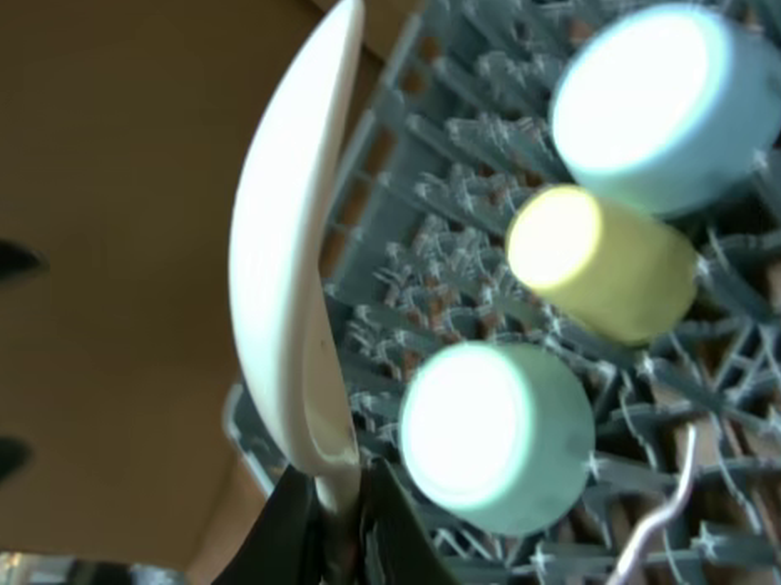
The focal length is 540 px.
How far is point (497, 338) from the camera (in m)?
0.425
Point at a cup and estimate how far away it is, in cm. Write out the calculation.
Position in the image: (495, 412)
Endpoints: (399, 434), (592, 442)
Size in pixels = sqrt((592 - 399)^2 + (442 - 434)^2) = 193 px
Actual size: about 11.4 cm
Distance = focal length * actual size / size in pixels = 540 * 11.4 / 193 = 31.9 cm
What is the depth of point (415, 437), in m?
0.344
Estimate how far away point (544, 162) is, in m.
0.429
